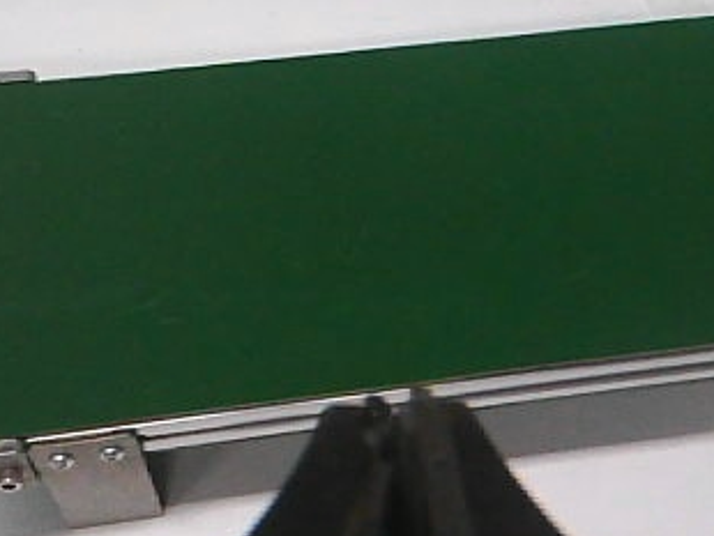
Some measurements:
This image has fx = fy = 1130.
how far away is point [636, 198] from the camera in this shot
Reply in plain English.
Point [636, 198] sits 16 inches from the camera.
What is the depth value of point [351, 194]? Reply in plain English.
The camera is separated from point [351, 194] by 16 inches.
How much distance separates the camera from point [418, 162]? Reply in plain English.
The distance from the camera to point [418, 162] is 16 inches.
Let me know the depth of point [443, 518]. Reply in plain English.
From the look of it, point [443, 518] is 4 inches from the camera.
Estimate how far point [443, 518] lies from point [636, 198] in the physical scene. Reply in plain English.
The straight-line distance between point [636, 198] and point [443, 518] is 13 inches.
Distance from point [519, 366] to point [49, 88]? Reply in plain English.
Point [519, 366] lies at a distance from point [49, 88] of about 8 inches.
